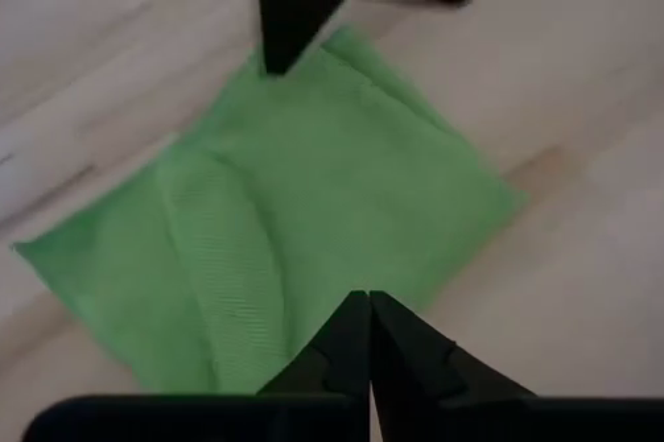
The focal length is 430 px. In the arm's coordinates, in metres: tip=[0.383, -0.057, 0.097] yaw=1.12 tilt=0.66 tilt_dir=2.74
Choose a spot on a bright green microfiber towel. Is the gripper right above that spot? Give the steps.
Bright green microfiber towel: pixel (322, 195)
Where the gripper would land: (364, 345)
Gap right in the image ≈ -0.019 m
Gap up in the image ≈ 0.072 m
Image right, in the arm's axes = (cos(yaw), sin(yaw)) = (cos(1.12), sin(1.12)) = (0.436, 0.900)
Image up, in the arm's axes = (-sin(yaw), cos(yaw)) = (-0.900, 0.436)
Move = gap right * image right + gap up * image up = -0.019 * (0.436, 0.900) + 0.072 * (-0.900, 0.436) = (-0.073, 0.014) m
Target = tip + move = (0.383, -0.057) + (-0.073, 0.014) = (0.310, -0.043) m
Length of the move = sqrt((-0.073)^2 + 0.014^2) = 0.074 m
Lined up (within 0.02 m)? 0.074 >= 0.02, so no
